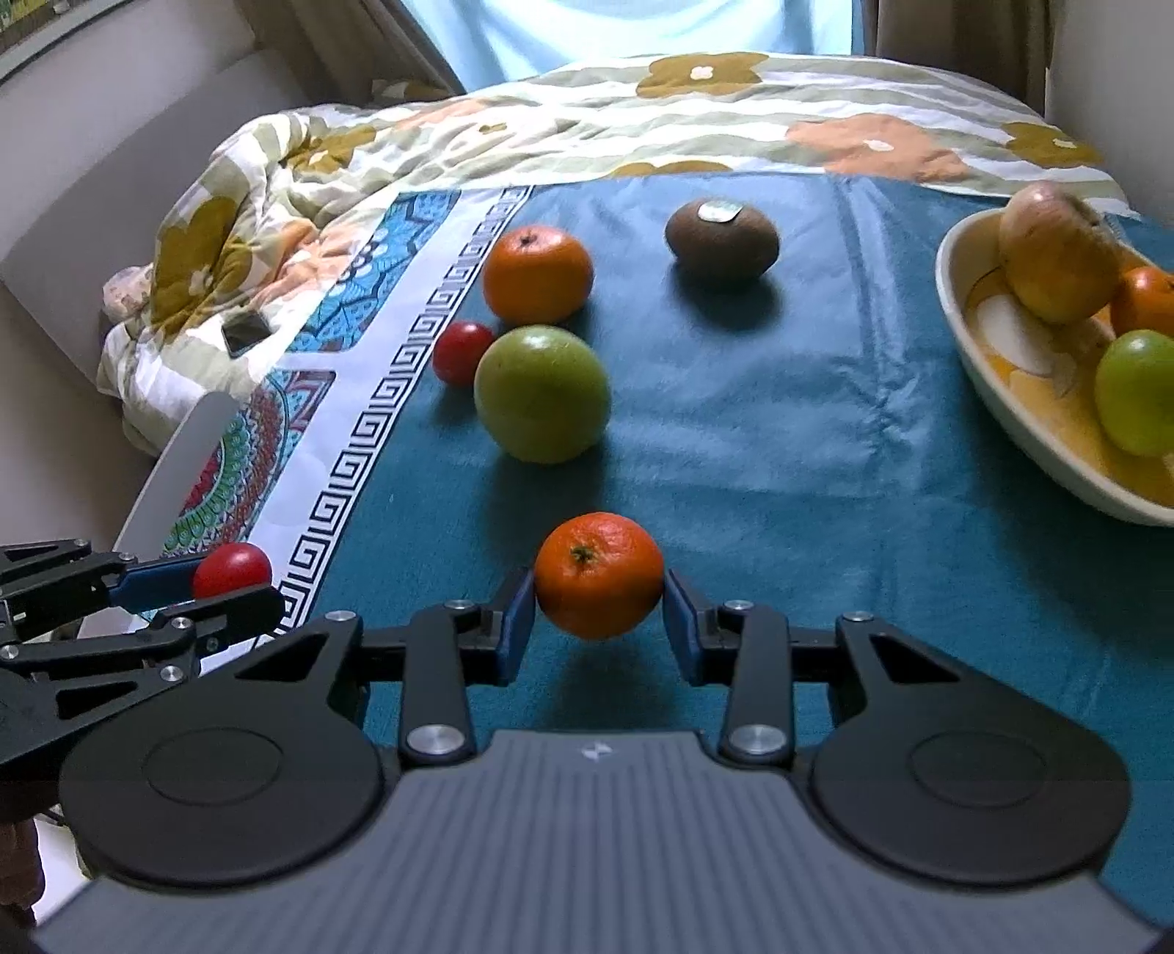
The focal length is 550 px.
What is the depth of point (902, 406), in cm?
20.5
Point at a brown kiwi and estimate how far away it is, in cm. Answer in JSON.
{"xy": [731, 249], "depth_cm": 24.9}
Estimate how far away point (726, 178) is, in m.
0.338
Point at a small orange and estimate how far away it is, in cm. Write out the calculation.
Position in the image: (601, 568)
Edge pixels: (552, 621), (643, 530)
Size in the image = sqrt((643 - 552)^2 + (621 - 530)^2) = 129 px
Physical size ≈ 3.3 cm
Distance = focal length * physical size / size in the image = 550 * 3.3 / 129 = 14.1 cm
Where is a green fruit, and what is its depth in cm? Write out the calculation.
Position in the image: (540, 385)
Edge pixels: (503, 335), (581, 453)
Size in the image = sqrt((581 - 503)^2 + (453 - 335)^2) = 141 px
Physical size ≈ 5.5 cm
Distance = focal length * physical size / size in the image = 550 * 5.5 / 141 = 21.5 cm
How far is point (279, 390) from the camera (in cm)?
31.1
